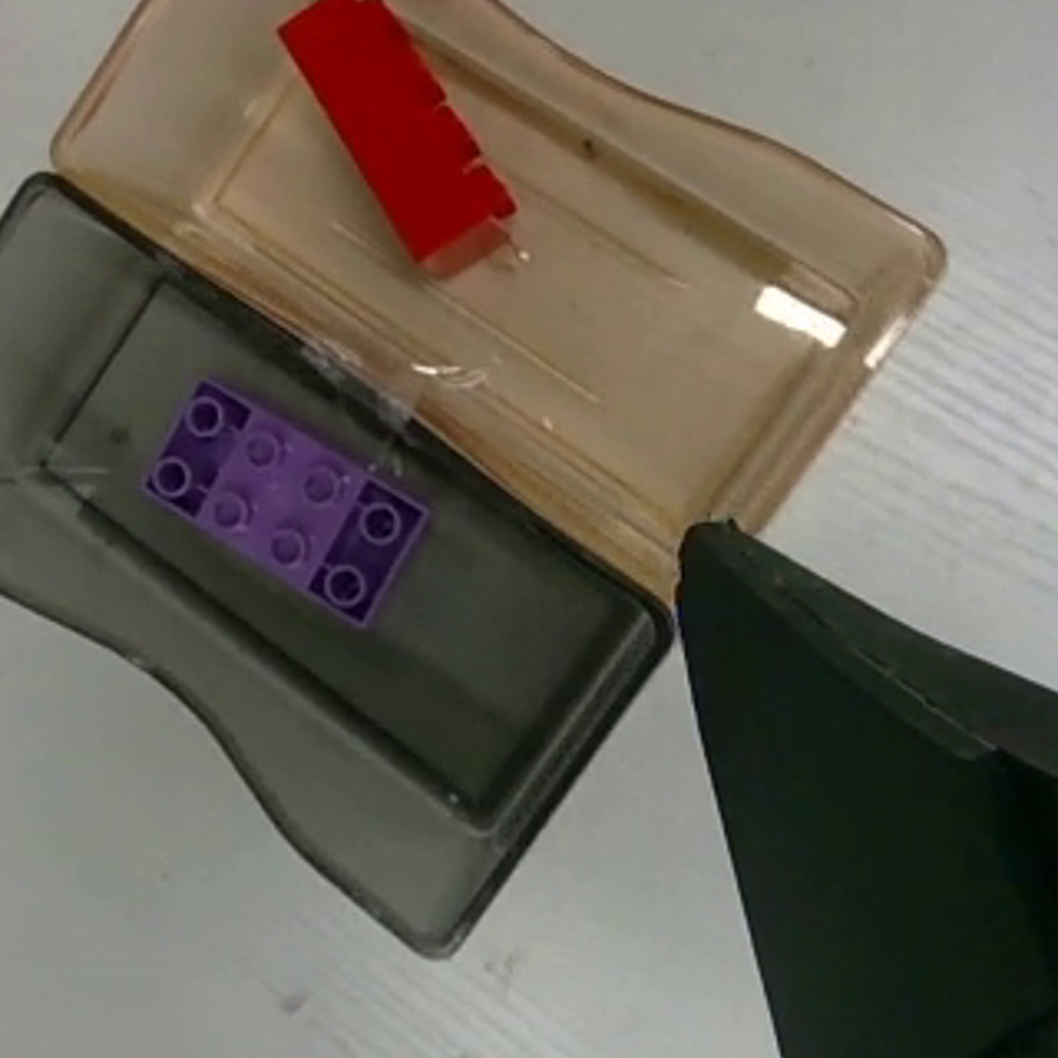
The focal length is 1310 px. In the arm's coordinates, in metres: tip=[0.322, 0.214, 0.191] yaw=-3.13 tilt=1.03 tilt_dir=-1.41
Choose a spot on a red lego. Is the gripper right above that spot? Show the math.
Red lego: at (447, 206)
Where the gripper would land: (497, 564)
Error right in the image: about -0.004 m
Error up in the image: about 0.077 m
Image right, in the arm's axes = (cos(yaw), sin(yaw)) = (cos(-3.13), sin(-3.13)) = (-1.000, -0.012)
Image up, in the arm's axes = (-sin(yaw), cos(yaw)) = (0.012, -1.000)
Move = error right * image right + error up * image up = -0.004 * (-1.000, -0.012) + 0.077 * (0.012, -1.000) = (0.005, -0.077) m
Target = tip + move = (0.322, 0.214) + (0.005, -0.077) = (0.327, 0.137) m
Length of the move = sqrt(0.005^2 + (-0.077)^2) = 0.077 m
Lined up (within 0.02 m)? 0.077 >= 0.02, so no
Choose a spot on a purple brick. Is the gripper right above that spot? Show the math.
Purple brick: at (256, 481)
Where the gripper would land: (497, 564)
Error right in the image: about -0.052 m
Error up in the image: about 0.020 m
Image right, in the arm's axes = (cos(yaw), sin(yaw)) = (cos(-3.13), sin(-3.13)) = (-1.000, -0.012)
Image up, in the arm's axes = (-sin(yaw), cos(yaw)) = (0.012, -1.000)
Move = error right * image right + error up * image up = -0.052 * (-1.000, -0.012) + 0.020 * (0.012, -1.000) = (0.052, -0.019) m
Target = tip + move = (0.322, 0.214) + (0.052, -0.019) = (0.374, 0.195) m
Length of the move = sqrt(0.052^2 + (-0.019)^2) = 0.055 m
Lined up (within 0.02 m)? 0.055 >= 0.02, so no
